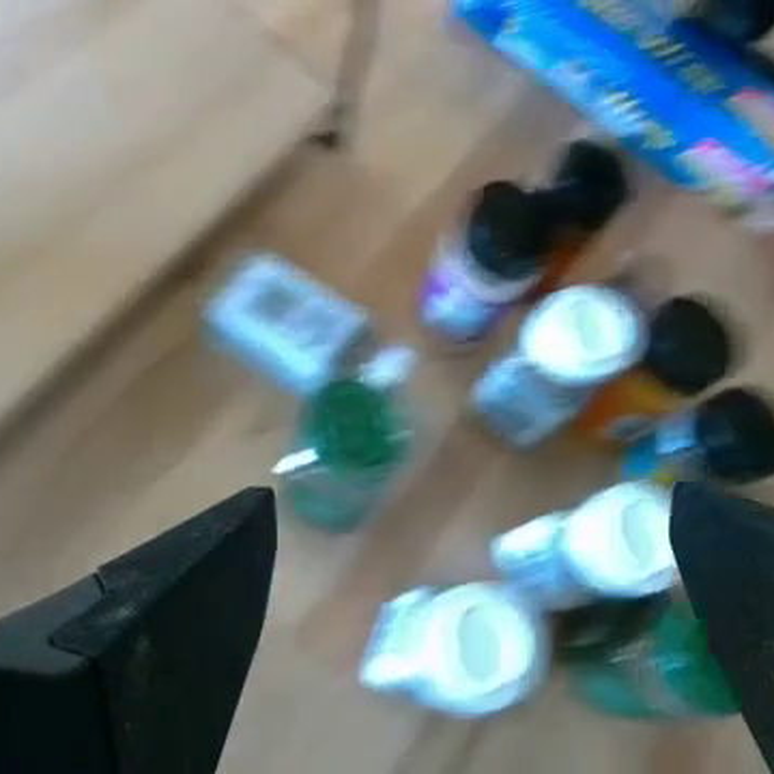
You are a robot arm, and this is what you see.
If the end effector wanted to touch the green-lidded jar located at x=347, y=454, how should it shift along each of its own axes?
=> left by 3.2 centimeters, down by 6.0 centimeters and forward by 15.0 centimeters
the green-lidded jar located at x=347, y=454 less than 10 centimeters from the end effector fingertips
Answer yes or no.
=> no
